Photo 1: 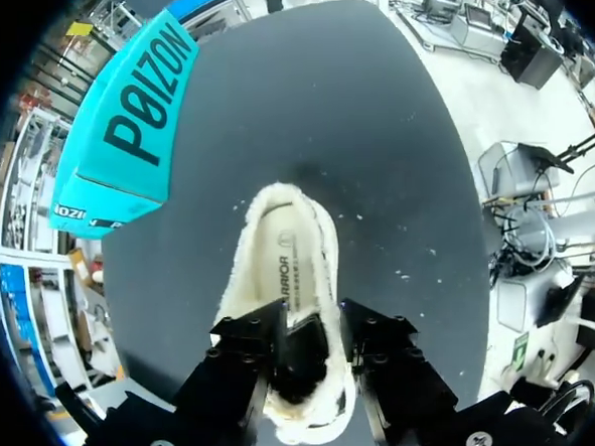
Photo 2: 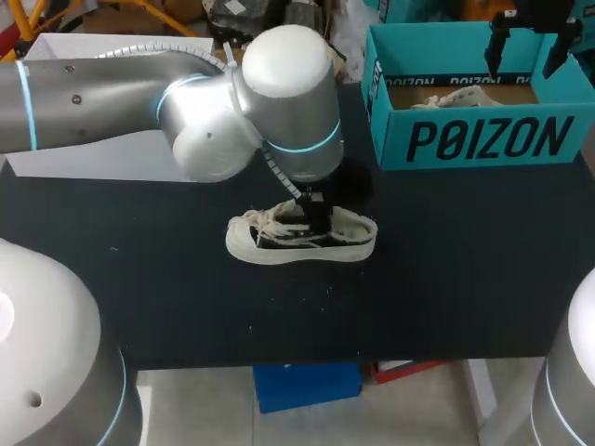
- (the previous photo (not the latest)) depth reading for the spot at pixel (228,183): 24.1 centimeters.
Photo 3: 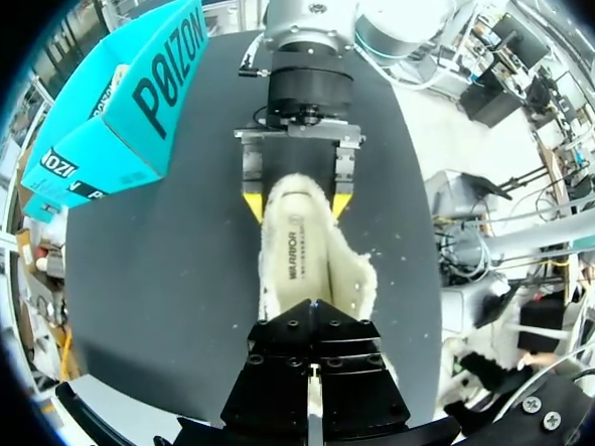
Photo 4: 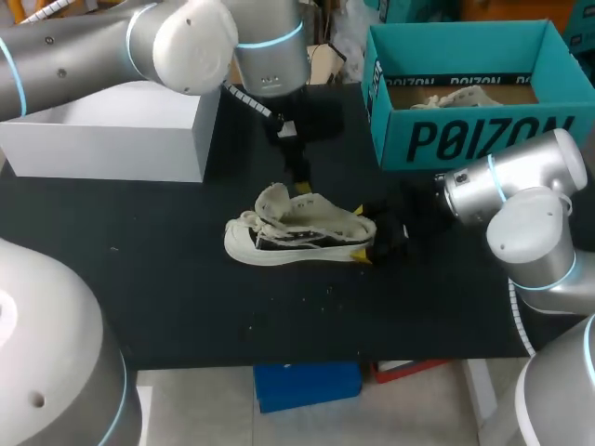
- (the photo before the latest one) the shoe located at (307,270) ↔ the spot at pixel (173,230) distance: 17.8 centimeters.
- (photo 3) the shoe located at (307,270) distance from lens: 22.4 centimeters.
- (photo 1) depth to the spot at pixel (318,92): 22.8 centimeters.
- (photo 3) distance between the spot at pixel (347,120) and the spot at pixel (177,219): 28.9 centimeters.
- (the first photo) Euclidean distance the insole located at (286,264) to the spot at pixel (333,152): 12.6 centimeters.
